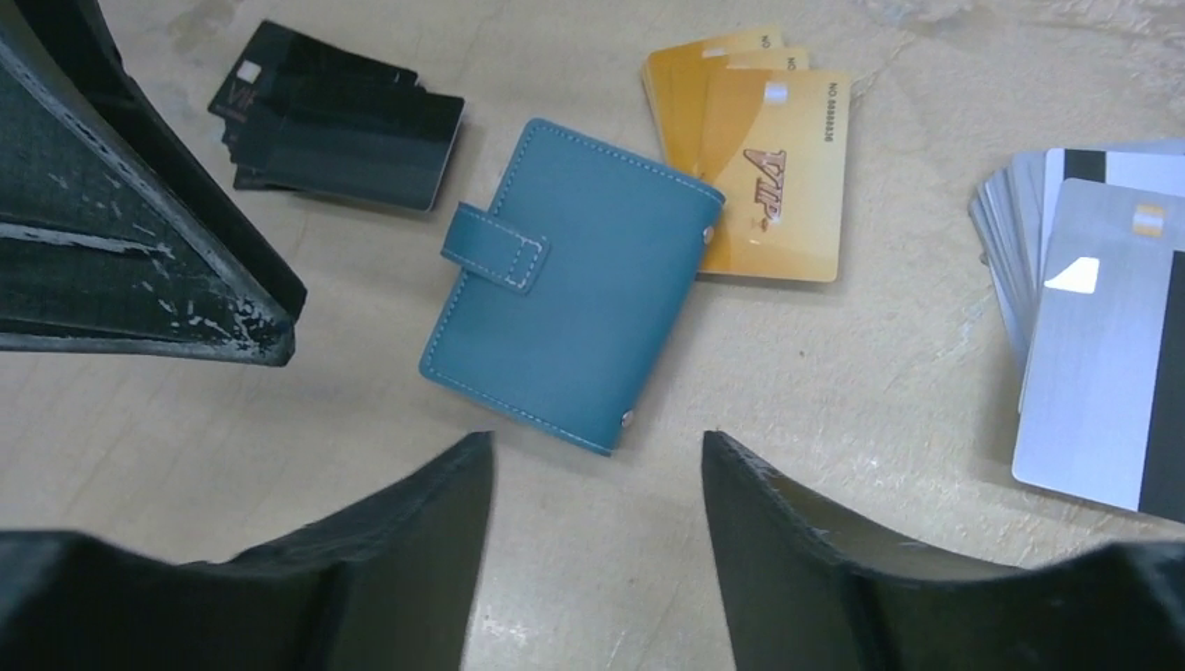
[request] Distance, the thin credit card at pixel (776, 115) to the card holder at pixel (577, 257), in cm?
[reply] My estimate is 9.6 centimetres.
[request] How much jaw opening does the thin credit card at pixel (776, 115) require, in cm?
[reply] Roughly 5.3 centimetres.
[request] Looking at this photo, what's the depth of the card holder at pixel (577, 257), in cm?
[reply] I'd estimate 21.7 centimetres.
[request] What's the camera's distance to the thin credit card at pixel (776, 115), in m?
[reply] That's 0.233 metres.
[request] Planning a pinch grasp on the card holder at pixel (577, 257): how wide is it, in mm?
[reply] Looks like 87 millimetres.
